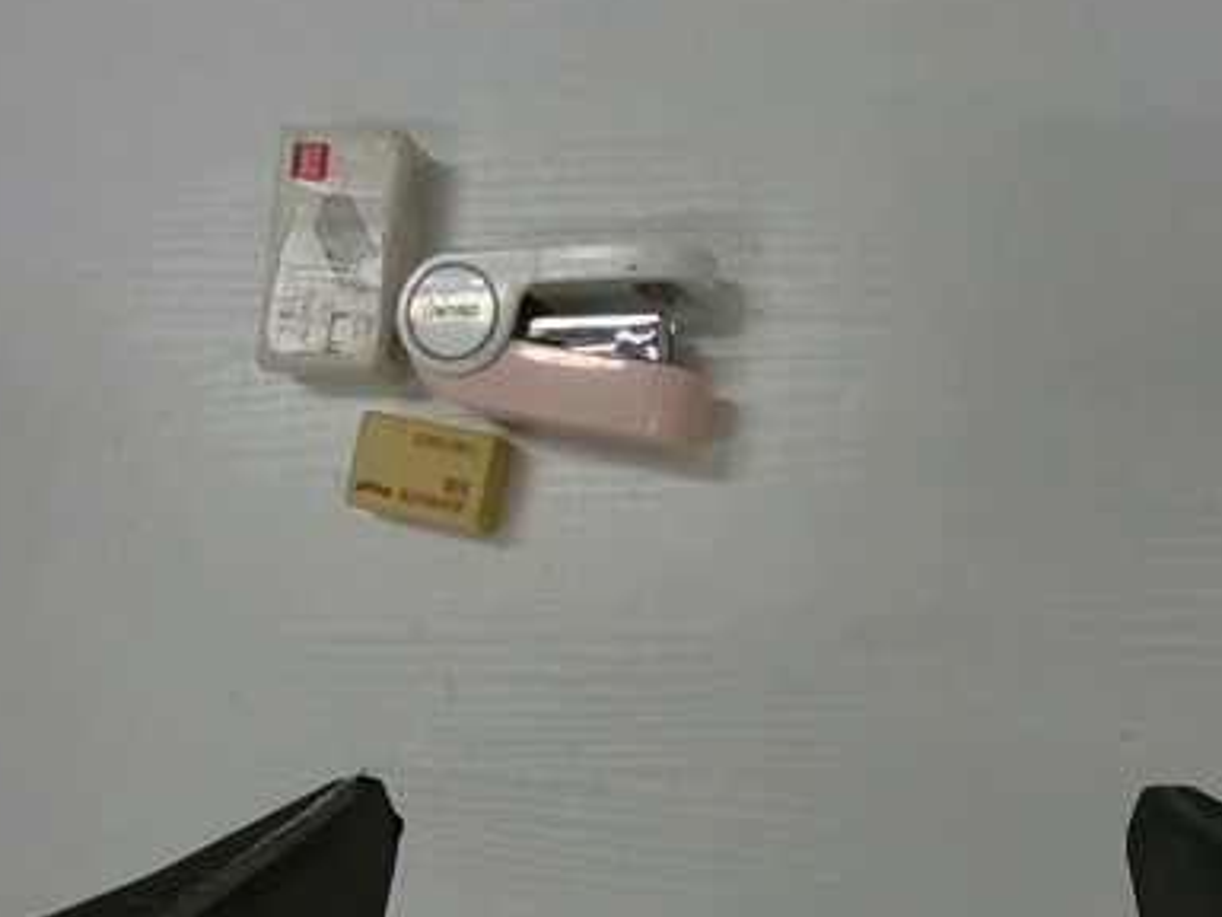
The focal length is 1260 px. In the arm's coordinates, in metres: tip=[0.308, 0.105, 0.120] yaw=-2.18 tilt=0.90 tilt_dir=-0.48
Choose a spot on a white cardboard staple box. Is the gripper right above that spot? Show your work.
White cardboard staple box: at (351, 179)
Spot straight below the gripper: (857, 752)
Gap right in the picture ≈ -0.108 m
Gap up in the picture ≈ 0.126 m
Picture right, in the arm's axes = (cos(yaw), sin(yaw)) = (cos(-2.18), sin(-2.18)) = (-0.572, -0.820)
Picture up, in the arm's axes = (-sin(yaw), cos(yaw)) = (0.820, -0.572)
Move = gap right × picture right + gap up × picture up = -0.108 × (-0.572, -0.820) + 0.126 × (0.820, -0.572) = (0.165, 0.016) m
Target = tip + move = (0.308, 0.105) + (0.165, 0.016) = (0.473, 0.121) m
Distance to move = √(0.165² + 0.016²) = 0.166 m
Lined up (within 0.02 m)? 0.166 ≥ 0.02, so no
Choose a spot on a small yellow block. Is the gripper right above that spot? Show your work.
Small yellow block: at (428, 472)
Spot straight below the gripper: (857, 752)
Gap right in the picture ≈ -0.092 m
Gap up in the picture ≈ 0.062 m
Picture right, in the arm's axes = (cos(yaw), sin(yaw)) = (cos(-2.18), sin(-2.18)) = (-0.572, -0.820)
Picture up, in the arm's axes = (-sin(yaw), cos(yaw)) = (0.820, -0.572)
Move = gap right × picture right + gap up × picture up = -0.092 × (-0.572, -0.820) + 0.062 × (0.820, -0.572) = (0.103, 0.040) m
Target = tip + move = (0.308, 0.105) + (0.103, 0.040) = (0.411, 0.145) m
Distance to move = √(0.103² + 0.040²) = 0.110 m
Lined up (within 0.02 m)? 0.110 ≥ 0.02, so no
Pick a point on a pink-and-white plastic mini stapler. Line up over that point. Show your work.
Pink-and-white plastic mini stapler: at (542, 335)
Spot straight below the gripper: (857, 752)
Gap right in the picture ≈ -0.062 m
Gap up in the picture ≈ 0.087 m
Picture right, in the arm's axes = (cos(yaw), sin(yaw)) = (cos(-2.18), sin(-2.18)) = (-0.572, -0.820)
Picture up, in the arm's axes = (-sin(yaw), cos(yaw)) = (0.820, -0.572)
Move = gap right × picture right + gap up × picture up = -0.062 × (-0.572, -0.820) + 0.087 × (0.820, -0.572) = (0.107, 0.001) m
Target = tip + move = (0.308, 0.105) + (0.107, 0.001) = (0.415, 0.106) m
Distance to move = √(0.107² + 0.001²) = 0.107 m
Already lined up (within 0.02 m)? 0.107 ≥ 0.02, so no
